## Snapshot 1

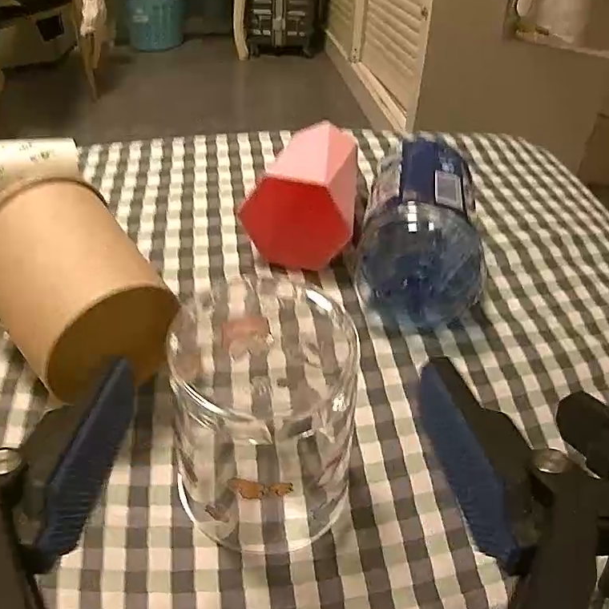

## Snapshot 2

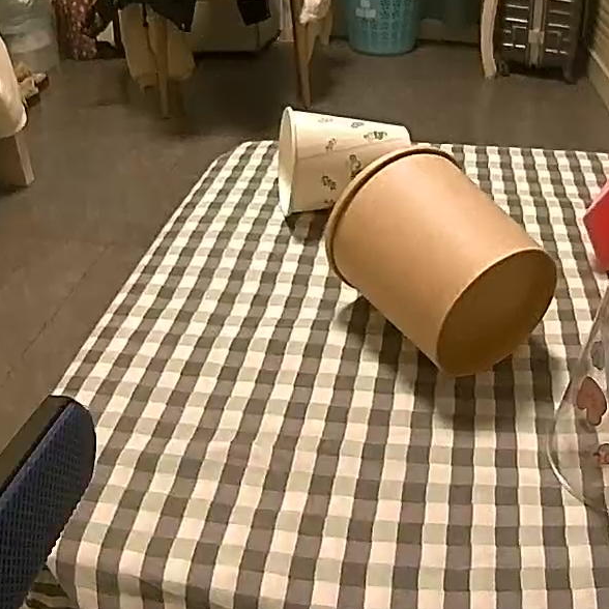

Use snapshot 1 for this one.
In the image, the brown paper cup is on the left.
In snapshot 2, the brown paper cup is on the right.
